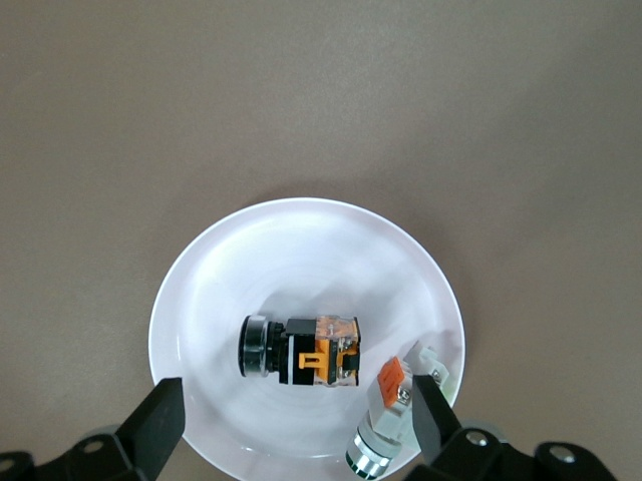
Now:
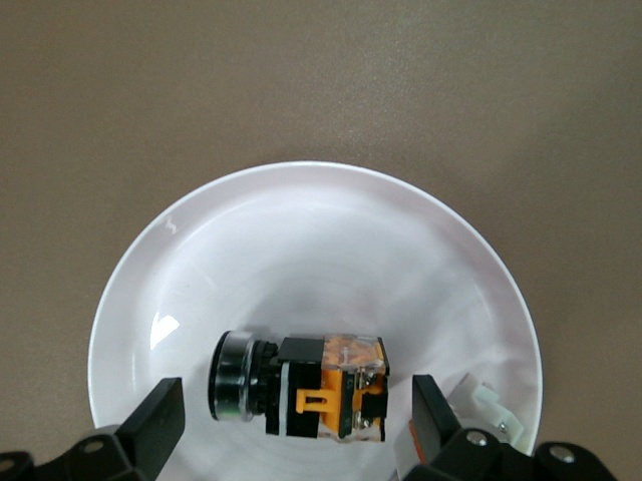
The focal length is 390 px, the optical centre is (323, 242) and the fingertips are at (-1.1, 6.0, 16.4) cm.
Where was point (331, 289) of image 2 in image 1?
[320, 283]
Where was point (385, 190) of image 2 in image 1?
[358, 216]
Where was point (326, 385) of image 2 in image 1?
[318, 350]
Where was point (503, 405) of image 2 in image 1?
[439, 360]
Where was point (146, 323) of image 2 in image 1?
[187, 311]
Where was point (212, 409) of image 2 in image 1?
[241, 369]
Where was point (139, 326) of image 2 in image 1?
[182, 314]
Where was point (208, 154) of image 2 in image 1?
[227, 187]
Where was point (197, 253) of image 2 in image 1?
[223, 260]
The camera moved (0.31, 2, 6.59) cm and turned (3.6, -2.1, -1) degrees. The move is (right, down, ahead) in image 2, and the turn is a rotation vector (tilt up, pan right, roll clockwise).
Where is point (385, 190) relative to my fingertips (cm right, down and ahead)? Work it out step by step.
Match in image 1: (358, 216)
Lens distortion: small
Without the rotation = (358, 216) rotated by (-3.6, 2.1, 1) degrees = (373, 241)
Disparity in y = 241 − 190 = 51 px
Pixels from centre = 241 − 242 = -1 px
Depth = (focal length × move down − pixels from centre × move ahead) ÷ disparity = (390 × 2 − (-1) × 6.59) ÷ 51 = (780 − (-6.59)) ÷ 51 = 786.59 ÷ 51 = 15.4 cm
Right of the camera = (x − centre x) × depth ÷ focal length = (385 − 323) × 15.4 ÷ 390 = 2.4 cm
Down from the camera = (y − centre y) × depth ÷ focal length = (190 − 242) × 15.4 ÷ 390 = -2.1 cm
Offset = (right, down, depth) − fingertips = (2.4, -2.1, 15.4) − (-1.1, 6.0, 16.4) = (3.5, -8.1, -1.0) cm
Between the fingers? no
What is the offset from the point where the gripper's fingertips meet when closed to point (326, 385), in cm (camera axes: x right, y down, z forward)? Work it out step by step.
Match in image 1: (318, 350)
Lens distortion: small
Without the rotation = (318, 350) rotated by (-3.6, 2.1, 1) degrees = (330, 377)
Disparity in y = 377 − 385 = -8 px, too small to triangulate
Depth ≈ 14.2 cm
Right of the camera = (x − centre x) × depth ÷ focal length = (326 − 323) × 14.2 ÷ 390 = 0.1 cm
Down from the camera = (y − centre y) × depth ÷ focal length = (385 − 242) × 14.2 ÷ 390 = 5.2 cm
Offset = (right, down, depth) − fingertips = (0.1, 5.2, 14.2) − (-1.1, 6.0, 16.4) = (1.2, -0.8, -2.2) cm
Between the fingers? yes
